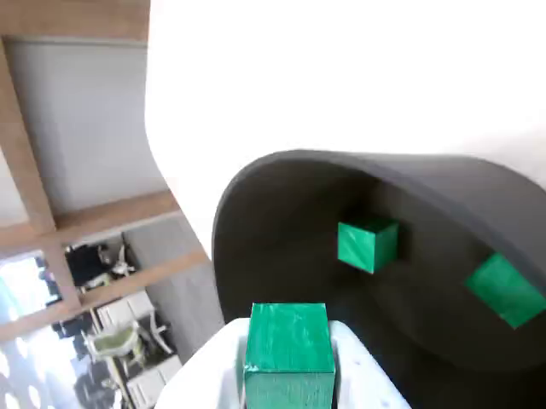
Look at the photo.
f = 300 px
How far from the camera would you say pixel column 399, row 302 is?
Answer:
About 163 millimetres
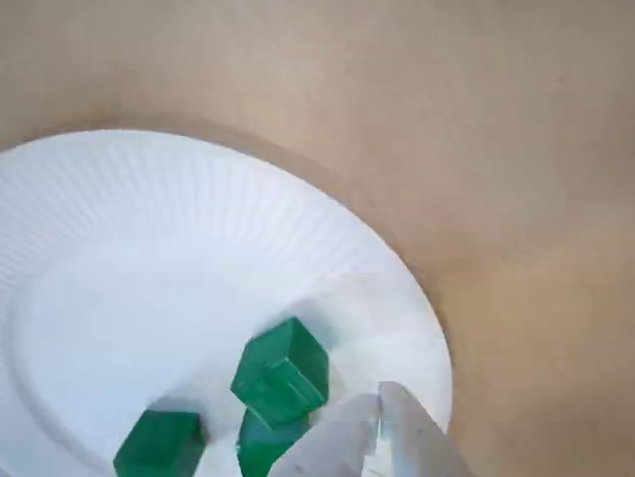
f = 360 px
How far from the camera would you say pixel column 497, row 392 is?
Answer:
About 138 millimetres
